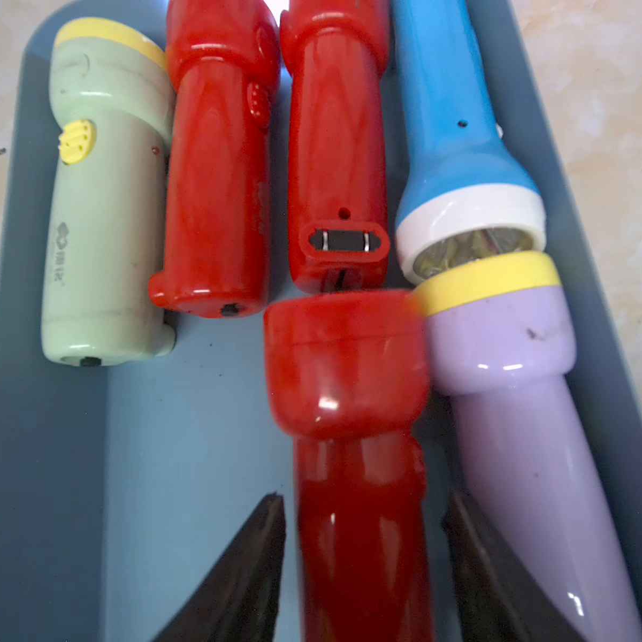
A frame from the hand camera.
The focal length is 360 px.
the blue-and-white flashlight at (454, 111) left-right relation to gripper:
right
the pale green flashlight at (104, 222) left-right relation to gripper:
left
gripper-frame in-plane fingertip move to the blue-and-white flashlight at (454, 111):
right: 3 centimetres, up: 9 centimetres
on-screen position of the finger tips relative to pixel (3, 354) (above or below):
below
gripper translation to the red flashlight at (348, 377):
left: 0 centimetres, up: 4 centimetres, forward: 1 centimetre
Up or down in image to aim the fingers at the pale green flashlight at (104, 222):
up
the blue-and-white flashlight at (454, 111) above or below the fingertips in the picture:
above
